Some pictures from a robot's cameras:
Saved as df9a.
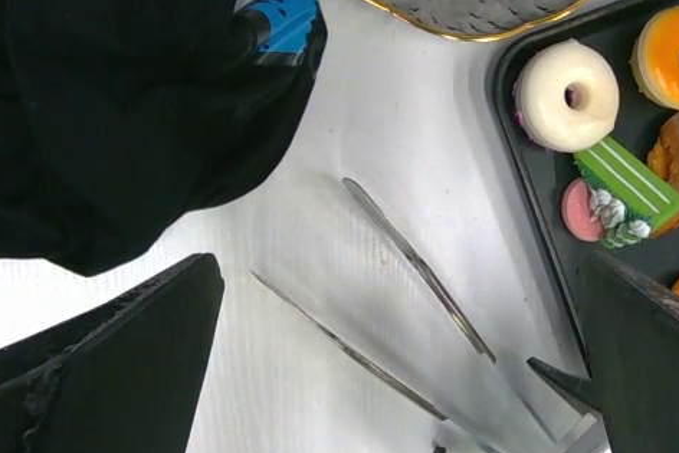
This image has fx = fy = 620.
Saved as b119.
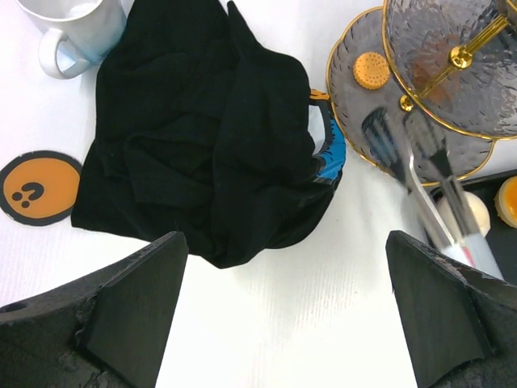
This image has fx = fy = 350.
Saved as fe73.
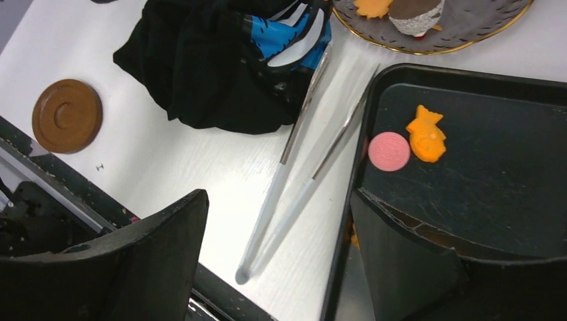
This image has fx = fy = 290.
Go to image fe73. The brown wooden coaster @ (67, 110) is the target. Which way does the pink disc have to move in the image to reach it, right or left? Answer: left
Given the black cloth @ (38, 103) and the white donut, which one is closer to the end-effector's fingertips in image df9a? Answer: black cloth
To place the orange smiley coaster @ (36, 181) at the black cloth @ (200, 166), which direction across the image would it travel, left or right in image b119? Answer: right
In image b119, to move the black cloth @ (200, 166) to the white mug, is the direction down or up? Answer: up
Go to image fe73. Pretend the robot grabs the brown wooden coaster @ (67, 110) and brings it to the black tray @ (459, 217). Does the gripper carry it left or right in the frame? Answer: right
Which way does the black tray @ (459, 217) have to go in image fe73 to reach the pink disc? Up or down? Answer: up
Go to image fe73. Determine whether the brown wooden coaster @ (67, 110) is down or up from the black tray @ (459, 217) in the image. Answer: up
